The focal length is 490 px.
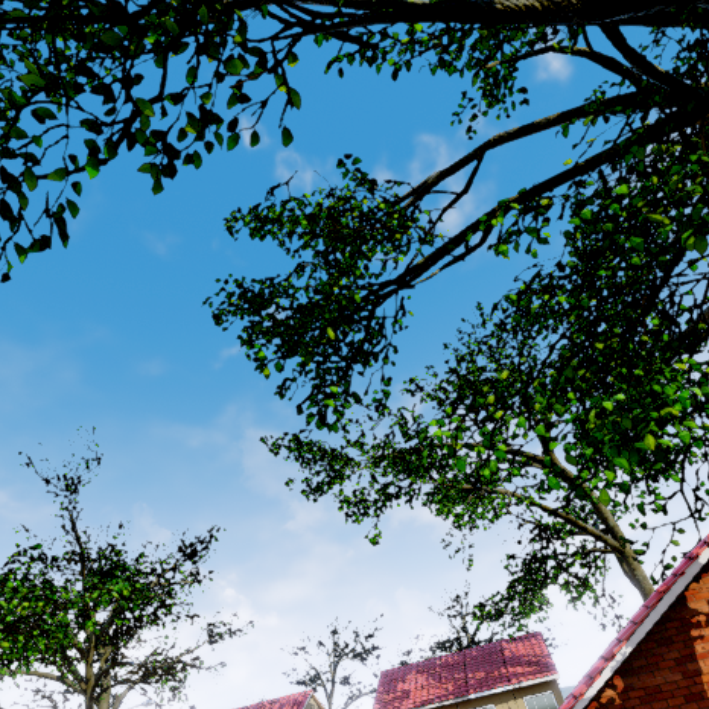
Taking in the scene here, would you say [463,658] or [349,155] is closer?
[349,155]

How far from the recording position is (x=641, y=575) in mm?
29307

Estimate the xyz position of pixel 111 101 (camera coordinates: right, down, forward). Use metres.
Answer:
(-1.37, -1.39, 2.82)

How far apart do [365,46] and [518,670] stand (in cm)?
4026

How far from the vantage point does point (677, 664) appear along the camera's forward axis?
9.45 metres

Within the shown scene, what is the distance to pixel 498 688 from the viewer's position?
31801 millimetres

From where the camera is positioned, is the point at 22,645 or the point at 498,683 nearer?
the point at 22,645

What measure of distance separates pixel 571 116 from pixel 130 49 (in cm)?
1307

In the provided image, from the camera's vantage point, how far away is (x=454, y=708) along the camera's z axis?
32.4m

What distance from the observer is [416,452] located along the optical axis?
83.6ft

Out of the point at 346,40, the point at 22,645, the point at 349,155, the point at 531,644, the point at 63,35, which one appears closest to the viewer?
the point at 346,40

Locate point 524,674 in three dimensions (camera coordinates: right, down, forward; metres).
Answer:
(11.77, 22.47, 32.39)

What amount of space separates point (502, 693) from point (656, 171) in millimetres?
37737

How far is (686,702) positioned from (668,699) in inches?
11.7

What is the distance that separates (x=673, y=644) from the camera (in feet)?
31.7

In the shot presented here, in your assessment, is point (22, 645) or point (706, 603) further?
point (706, 603)

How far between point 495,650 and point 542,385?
37.2 meters

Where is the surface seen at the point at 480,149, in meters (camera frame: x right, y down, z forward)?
(3.50, -5.65, 14.57)

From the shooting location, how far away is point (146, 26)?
3.01 meters

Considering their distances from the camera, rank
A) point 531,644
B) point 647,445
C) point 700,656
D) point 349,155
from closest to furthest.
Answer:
point 349,155 → point 647,445 → point 700,656 → point 531,644

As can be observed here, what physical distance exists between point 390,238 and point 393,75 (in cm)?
553

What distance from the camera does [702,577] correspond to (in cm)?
1020

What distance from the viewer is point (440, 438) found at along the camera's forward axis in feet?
24.6
